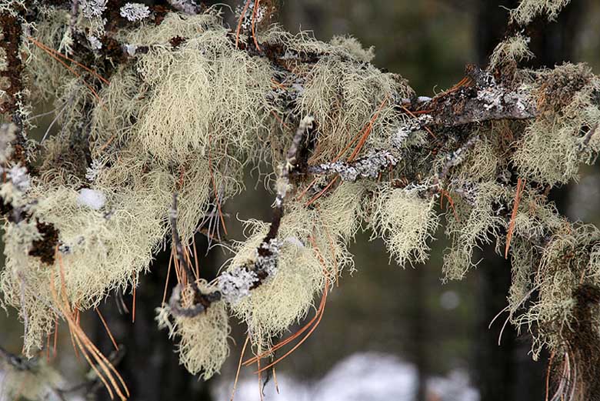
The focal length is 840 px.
Input: How far into the scene is the lichen near (x=405, y=224), counting from the camera in m?
Output: 0.444
Input: How far into the scene is the shaggy lichen strand near (x=208, y=96), counting from the camera in m?
Output: 0.446
Input: How far into the scene is the orange pine needle near (x=87, y=342), counting from the camera in m?
Output: 0.430
Input: How far into the scene is pixel (x=35, y=218), counting from the camera in m?
Output: 0.411
Input: How far into the scene is pixel (x=533, y=215), counting from the camera in m?
Output: 0.450
Input: How far into the scene is pixel (x=590, y=95), counting from the camera in m?
Output: 0.418
Input: From where this photo was taken, how far away is pixel (x=96, y=211) in m?
Output: 0.434
